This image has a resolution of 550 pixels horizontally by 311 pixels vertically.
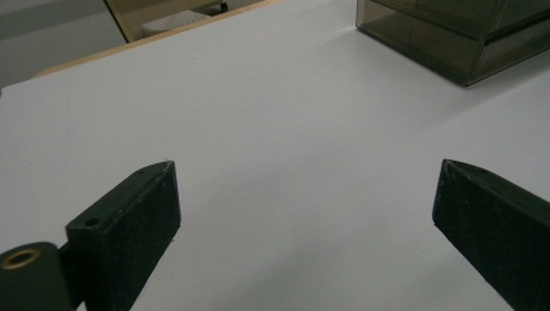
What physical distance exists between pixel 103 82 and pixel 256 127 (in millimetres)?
194

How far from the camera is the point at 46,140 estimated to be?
236mm

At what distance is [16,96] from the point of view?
11.78 inches

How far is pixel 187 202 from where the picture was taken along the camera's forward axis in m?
0.172

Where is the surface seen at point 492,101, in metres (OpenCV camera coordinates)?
(0.152, -0.038, 0.195)

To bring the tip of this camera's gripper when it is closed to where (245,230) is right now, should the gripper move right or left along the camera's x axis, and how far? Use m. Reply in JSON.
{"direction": "left", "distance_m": 0.026}

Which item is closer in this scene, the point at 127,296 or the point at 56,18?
the point at 127,296

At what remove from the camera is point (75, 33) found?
3.591ft

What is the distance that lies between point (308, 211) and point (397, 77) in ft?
0.475

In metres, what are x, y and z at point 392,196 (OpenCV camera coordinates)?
(0.065, 0.023, 0.156)

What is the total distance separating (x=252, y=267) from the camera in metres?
0.139

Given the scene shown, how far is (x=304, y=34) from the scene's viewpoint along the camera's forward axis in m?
0.301

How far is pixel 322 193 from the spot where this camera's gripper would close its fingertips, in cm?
5.5

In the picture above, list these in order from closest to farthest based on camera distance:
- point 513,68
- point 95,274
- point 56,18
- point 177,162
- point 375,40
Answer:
point 95,274
point 177,162
point 513,68
point 375,40
point 56,18

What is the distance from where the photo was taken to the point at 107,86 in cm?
28.6

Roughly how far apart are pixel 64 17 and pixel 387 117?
51.77 inches

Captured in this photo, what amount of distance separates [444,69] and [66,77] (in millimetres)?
378

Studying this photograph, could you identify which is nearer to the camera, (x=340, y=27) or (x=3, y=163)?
(x=3, y=163)

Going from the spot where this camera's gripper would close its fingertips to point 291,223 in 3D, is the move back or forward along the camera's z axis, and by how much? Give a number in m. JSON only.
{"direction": "forward", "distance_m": 0.039}

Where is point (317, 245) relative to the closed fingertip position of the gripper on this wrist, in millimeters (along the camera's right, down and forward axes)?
(12, 38, 29)

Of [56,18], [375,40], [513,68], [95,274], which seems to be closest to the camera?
[95,274]

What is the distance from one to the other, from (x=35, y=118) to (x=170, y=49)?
0.486ft

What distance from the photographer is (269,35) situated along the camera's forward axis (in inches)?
12.24

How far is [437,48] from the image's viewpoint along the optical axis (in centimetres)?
21.4

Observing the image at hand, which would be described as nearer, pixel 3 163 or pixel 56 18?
pixel 3 163

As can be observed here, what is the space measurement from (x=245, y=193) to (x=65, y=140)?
0.172 meters

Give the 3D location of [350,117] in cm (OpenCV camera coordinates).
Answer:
(5.5, -2.8, 20.3)
